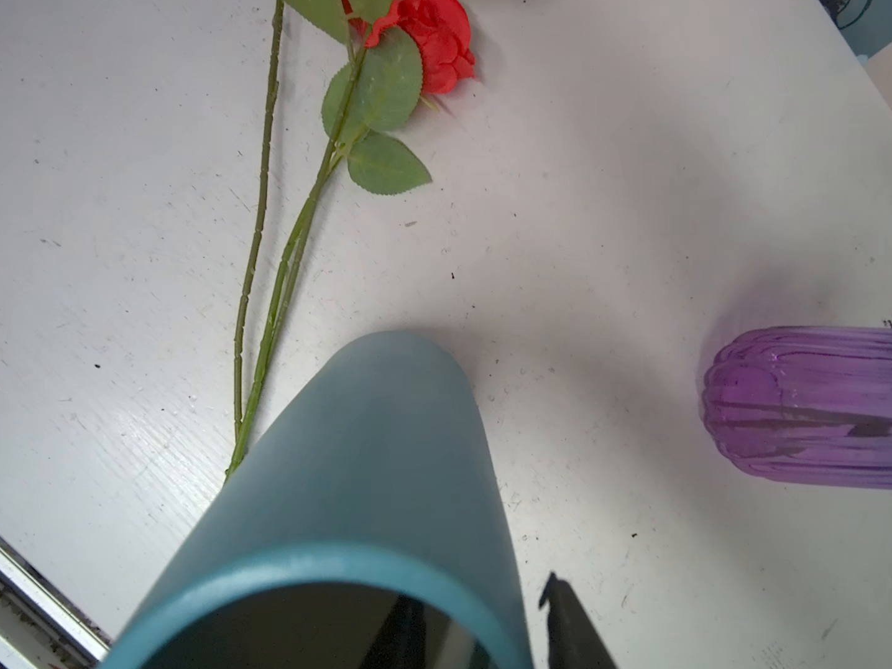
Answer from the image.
- How much more must the gripper move forward for its fingers to be level with the red flower at (422, 20), in cm? Reply in plain English.
- It's 23.8 cm.
- Tell me the gap between the fingertips and the vase at (840, 406). I need it in cm. Reply in plain English.
- The vase at (840, 406) is 24.0 cm away.
- How much up-down offset separates the red flower at (422, 20) from the TCP's approach line in the tool frame, in cm? Reply in plain English.
- 14.4 cm up in the wrist view.
- How far apart sideways are the gripper tips and the red flower at (422, 20), and in what direction, in cm? Reply in plain English.
- 3.5 cm to the left, approximately.
